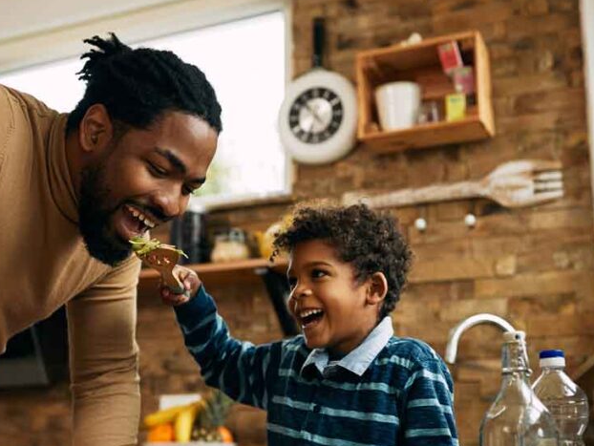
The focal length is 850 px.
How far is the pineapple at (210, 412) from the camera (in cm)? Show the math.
Edge pixels: (212, 389), (212, 441)
True span ~ 18.7 cm
Span in the image = 441 - 389 = 52 px
Depth = focal length * true span / span in the image = 850 * 18.7 / 52 = 305.7 cm
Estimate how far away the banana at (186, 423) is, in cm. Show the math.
Edge pixels: (188, 404), (179, 443)
True span ~ 13.9 cm
Span in the image = sqrt((188 - 179)**2 + (443 - 404)**2) = 40 px
Depth = focal length * true span / span in the image = 850 * 13.9 / 40 = 295.4 cm
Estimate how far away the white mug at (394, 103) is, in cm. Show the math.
Edge pixels: (397, 81), (397, 131)
True span ~ 17.1 cm
Span in the image = 131 - 81 = 50 px
Depth = focal length * true span / span in the image = 850 * 17.1 / 50 = 290.7 cm
